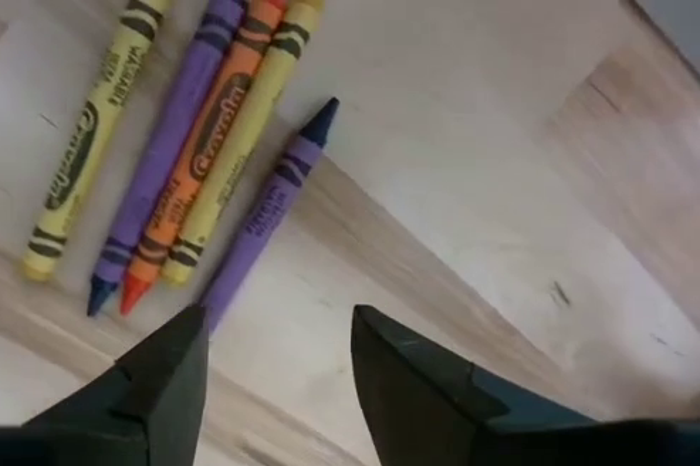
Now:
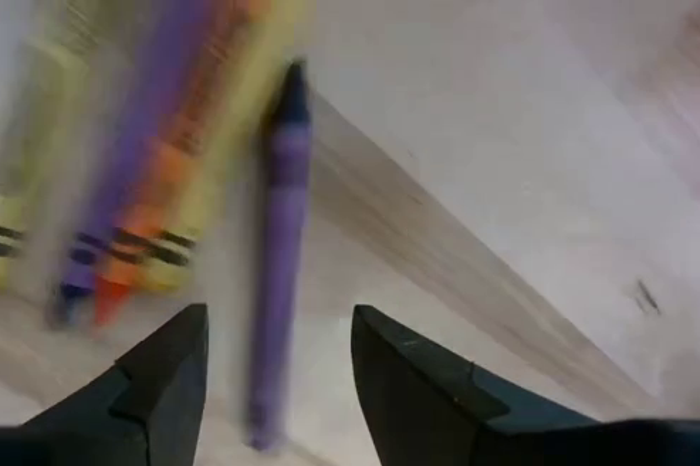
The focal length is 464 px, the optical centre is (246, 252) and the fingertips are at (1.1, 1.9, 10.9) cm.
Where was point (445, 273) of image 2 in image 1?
[397, 273]
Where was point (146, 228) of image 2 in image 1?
[167, 237]
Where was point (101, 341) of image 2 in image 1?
[125, 326]
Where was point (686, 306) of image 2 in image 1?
[593, 302]
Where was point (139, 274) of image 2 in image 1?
[159, 273]
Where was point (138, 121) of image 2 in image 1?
[163, 156]
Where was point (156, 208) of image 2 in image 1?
[176, 222]
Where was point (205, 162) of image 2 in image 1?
[213, 186]
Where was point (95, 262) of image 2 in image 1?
[125, 262]
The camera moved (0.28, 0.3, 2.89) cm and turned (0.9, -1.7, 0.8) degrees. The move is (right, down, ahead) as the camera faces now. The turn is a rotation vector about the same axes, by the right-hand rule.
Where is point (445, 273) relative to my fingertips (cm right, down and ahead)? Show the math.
Match in image 1: (397, 273)
Lens distortion: small
Without the rotation = (397, 273) rotated by (-0.9, 1.7, -0.8) degrees = (413, 278)
Parallax in x = 413 - 445 = -32 px
Pixels from centre = 413 - 246 = 167 px
Depth = (focal length · move right - pixels from centre · move ahead) / parallax = (464 · 0.28 - 167 · 2.89) / (-32) = (129.92 - 482.63) / (-32) = -352.71 / (-32) = 11.0 cm
Right of the camera = (x - centre x) · depth / focal length = (445 - 246) · 11.0 / 464 = 4.7 cm
Down from the camera = (y - centre y) · depth / focal length = (273 - 252) · 11.0 / 464 = 0.5 cm
From the fingertips = (right, down, depth) - fingertips = (4.7, 0.5, 11.0) - (1.1, 1.9, 10.9) = (3.6, -1.4, 0.1) cm
Between the fingers? maybe
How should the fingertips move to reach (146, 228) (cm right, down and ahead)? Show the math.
Match in image 1: (167, 237)
Lens distortion: small
Without the rotation = (167, 237) rotated by (-0.9, 1.7, -0.8) degrees = (181, 245)
Parallax in x = 181 - 146 = 35 px
Pixels from centre = 181 - 246 = -65 px
Depth = (focal length · move right - pixels from centre · move ahead) / parallax = (464 · 0.28 - (-65) · 2.89) / 35 = (129.92 - (-187.85)) / 35 = 317.77 / 35 = 9.1 cm
Right of the camera = (x - centre x) · depth / focal length = (146 - 246) · 9.1 / 464 = -2.0 cm
Down from the camera = (y - centre y) · depth / focal length = (228 - 252) · 9.1 / 464 = -0.5 cm
From the fingertips = (right, down, depth) - fingertips = (-2.0, -0.5, 9.1) - (1.1, 1.9, 10.9) = (-3.1, -2.4, -1.8) cm
Between the fingers? no
